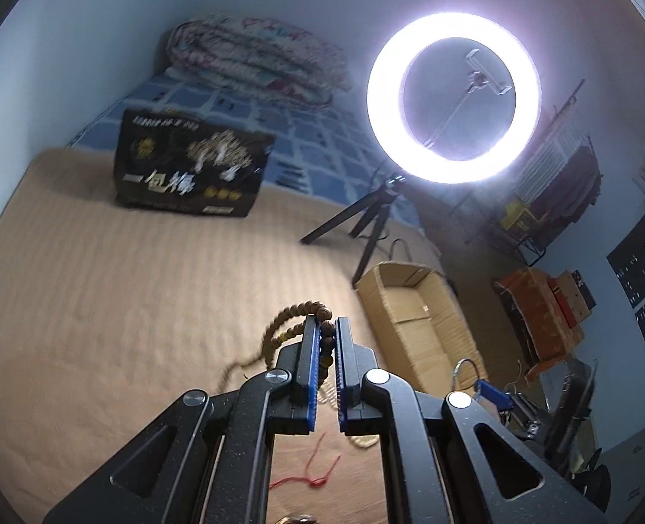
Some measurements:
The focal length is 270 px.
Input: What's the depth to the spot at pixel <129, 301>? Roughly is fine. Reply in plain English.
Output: Along the camera's viewing axis, the spot at pixel <129, 301> is 260 millimeters out.
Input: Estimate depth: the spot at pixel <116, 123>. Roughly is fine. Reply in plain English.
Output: From the lens, the spot at pixel <116, 123> is about 445 millimeters away.
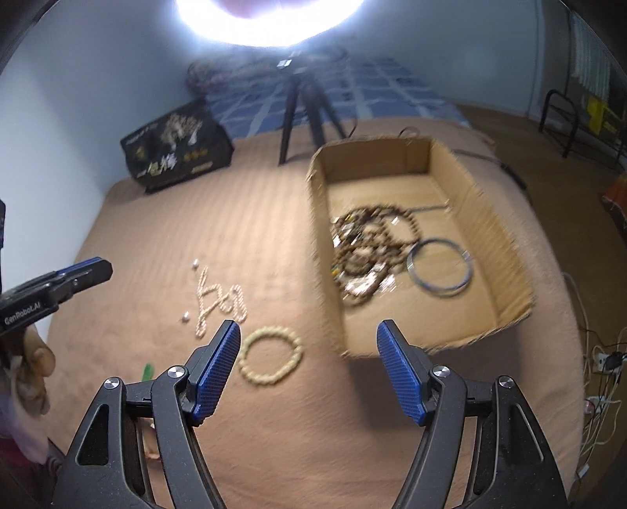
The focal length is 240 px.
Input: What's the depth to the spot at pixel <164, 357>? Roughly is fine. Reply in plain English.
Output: Along the camera's viewing axis, the spot at pixel <164, 357> is 232 millimeters out.
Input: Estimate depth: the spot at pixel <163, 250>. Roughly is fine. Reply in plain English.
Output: From the lens, the spot at pixel <163, 250> is about 336 millimeters away.
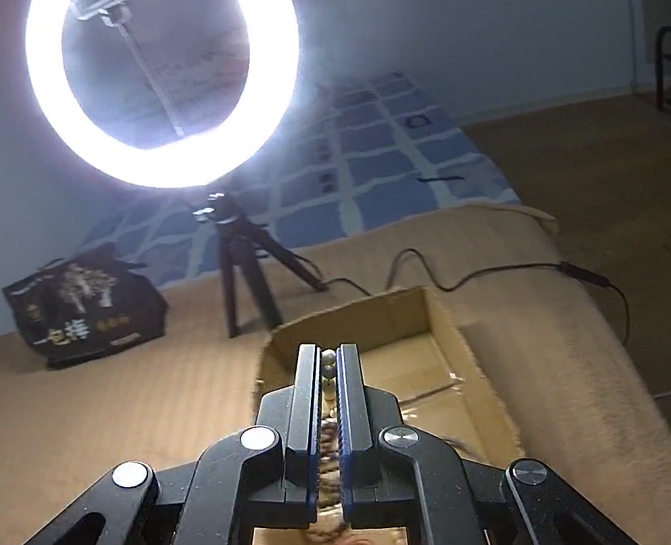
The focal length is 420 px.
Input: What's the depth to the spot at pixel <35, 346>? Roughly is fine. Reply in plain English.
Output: Along the camera's viewing axis, the spot at pixel <35, 346> is 509 millimeters out.
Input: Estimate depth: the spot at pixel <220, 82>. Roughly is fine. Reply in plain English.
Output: From the lens, the spot at pixel <220, 82> is about 294 millimeters away.
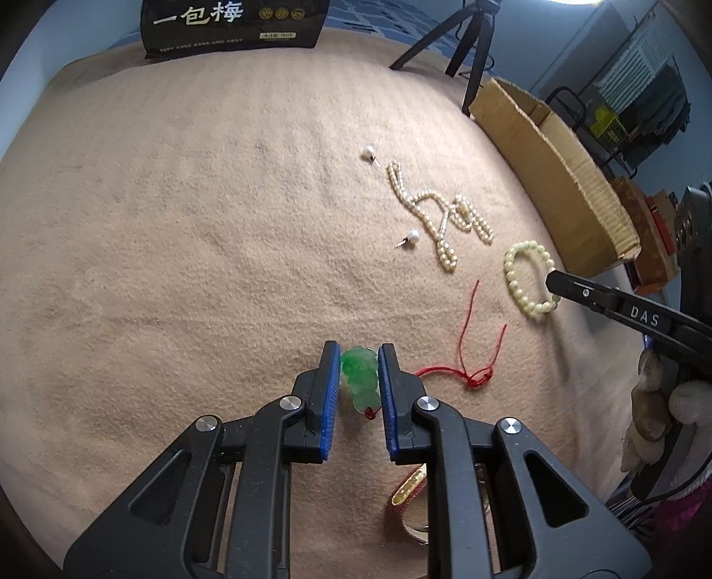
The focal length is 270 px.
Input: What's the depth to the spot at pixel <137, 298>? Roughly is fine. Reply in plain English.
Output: Along the camera's viewing axis, the spot at pixel <137, 298> is 111 millimeters out.
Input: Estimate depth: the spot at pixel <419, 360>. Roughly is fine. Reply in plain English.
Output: From the lens, the spot at pixel <419, 360> is about 143 millimeters away.
